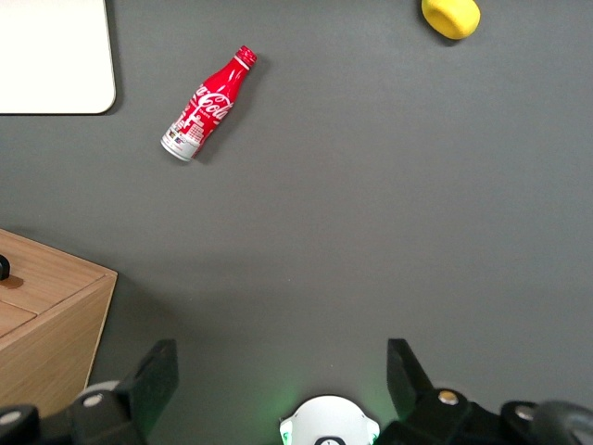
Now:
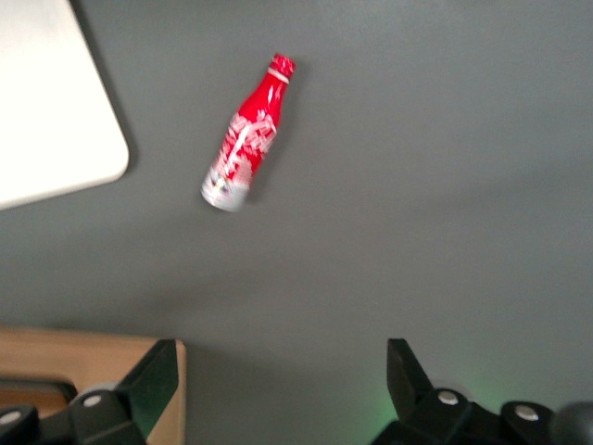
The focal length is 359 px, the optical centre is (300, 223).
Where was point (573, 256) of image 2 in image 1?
[470, 284]
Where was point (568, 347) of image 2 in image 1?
[457, 373]
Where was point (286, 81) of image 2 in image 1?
[247, 67]
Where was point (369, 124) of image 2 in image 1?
[310, 121]
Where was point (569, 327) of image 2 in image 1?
[460, 353]
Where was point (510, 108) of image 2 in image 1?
[429, 138]
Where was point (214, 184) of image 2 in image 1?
[171, 134]
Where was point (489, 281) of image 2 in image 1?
[392, 287]
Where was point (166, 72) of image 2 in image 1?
[160, 41]
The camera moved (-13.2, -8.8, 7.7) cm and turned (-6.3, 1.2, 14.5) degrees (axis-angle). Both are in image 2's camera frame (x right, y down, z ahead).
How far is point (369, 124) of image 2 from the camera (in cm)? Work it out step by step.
In image 1: (310, 121)
Lens distortion: small
Corrected for the turn = (310, 121) rotated by (6.3, -1.2, -14.5) degrees = (271, 79)
Shift in x = 271 - 369 = -98 px
Pixels from centre = 271 - 300 = -29 px
Depth = (focal length · move right - pixels from centre · move ahead) / shift = (359 · (-13.2) - (-29) · 7.7) / (-98) = (-4738.8 - (-223.3)) / (-98) = -4515.5 / (-98) = 46.1 cm
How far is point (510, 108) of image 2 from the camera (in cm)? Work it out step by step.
In image 1: (429, 138)
Lens distortion: small
Corrected for the turn = (429, 138) rotated by (6.3, -1.2, -14.5) degrees = (394, 66)
Shift in x = 394 - 510 = -116 px
Pixels from centre = 394 - 300 = 94 px
Depth = (focal length · move right - pixels from centre · move ahead) / shift = (359 · (-13.2) - 94 · 7.7) / (-116) = (-4738.8 - 723.8) / (-116) = -5462.6 / (-116) = 47.1 cm
